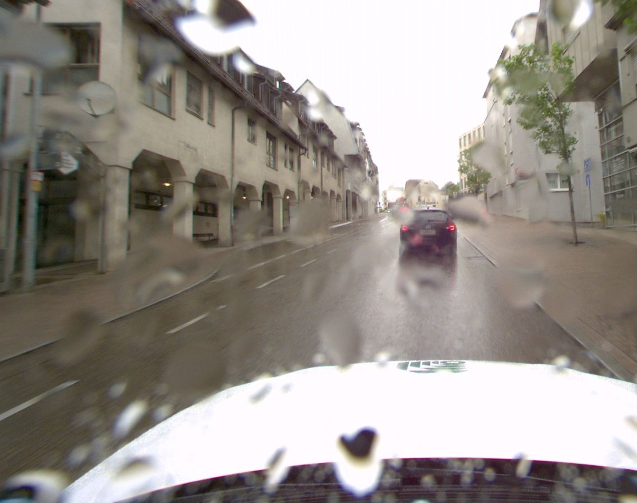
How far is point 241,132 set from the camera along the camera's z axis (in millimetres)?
20989

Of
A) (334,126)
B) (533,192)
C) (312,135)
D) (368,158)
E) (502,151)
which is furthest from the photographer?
(368,158)

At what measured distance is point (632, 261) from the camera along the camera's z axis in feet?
26.4

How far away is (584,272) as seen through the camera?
24.7 feet

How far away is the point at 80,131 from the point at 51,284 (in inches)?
171

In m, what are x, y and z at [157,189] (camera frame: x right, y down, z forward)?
(-6.55, -2.73, 20.35)

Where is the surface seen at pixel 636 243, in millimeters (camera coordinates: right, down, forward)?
(8998, -99, 10377)

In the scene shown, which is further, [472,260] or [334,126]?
[334,126]

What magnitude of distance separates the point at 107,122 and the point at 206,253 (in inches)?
233

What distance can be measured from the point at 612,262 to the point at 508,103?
276 inches

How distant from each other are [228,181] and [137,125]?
20.1 feet

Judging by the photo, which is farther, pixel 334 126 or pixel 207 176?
pixel 334 126

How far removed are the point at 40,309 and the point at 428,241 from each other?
832 centimetres

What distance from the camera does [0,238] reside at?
9.67 metres

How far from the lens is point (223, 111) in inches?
751

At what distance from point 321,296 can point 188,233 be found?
1011cm

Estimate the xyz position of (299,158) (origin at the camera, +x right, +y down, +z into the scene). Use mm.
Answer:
(-1099, -6428, 30228)

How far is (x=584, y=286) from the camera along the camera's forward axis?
6396 mm

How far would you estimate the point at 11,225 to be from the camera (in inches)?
409

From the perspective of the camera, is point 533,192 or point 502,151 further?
point 502,151

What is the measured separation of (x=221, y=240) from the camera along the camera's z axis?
23.9 meters

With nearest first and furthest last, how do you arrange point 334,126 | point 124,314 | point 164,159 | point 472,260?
point 124,314
point 472,260
point 164,159
point 334,126

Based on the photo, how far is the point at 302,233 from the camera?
94.5 ft
